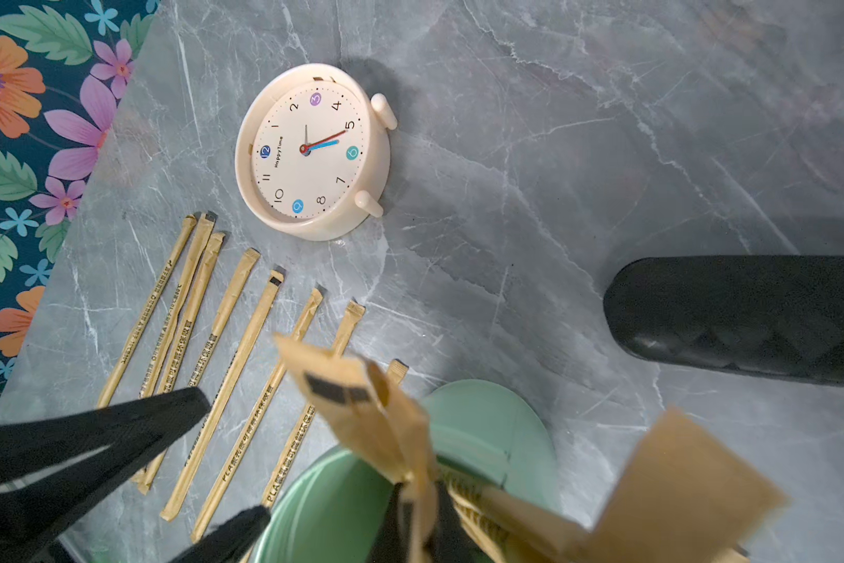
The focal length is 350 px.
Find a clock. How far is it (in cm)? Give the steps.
Location: (312, 148)
Edges: (237, 139), (389, 163)
Apparent span = √((389 - 237)² + (163 - 139)²) = 154 px
Real span ≈ 12.9 cm
Distance from the camera = focal length · real span / apparent span = 350 · 12.9 / 154 = 29.3 cm
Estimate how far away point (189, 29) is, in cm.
37.4
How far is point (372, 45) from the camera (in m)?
0.300
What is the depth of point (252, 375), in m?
0.308
